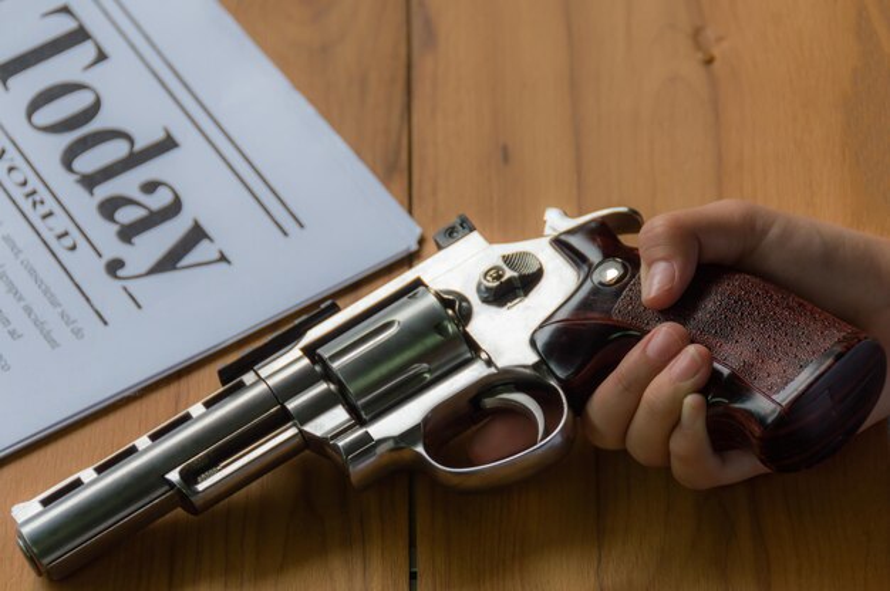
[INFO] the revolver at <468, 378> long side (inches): 11.0
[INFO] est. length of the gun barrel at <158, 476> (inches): 3.8
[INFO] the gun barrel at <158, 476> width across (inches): 1.0
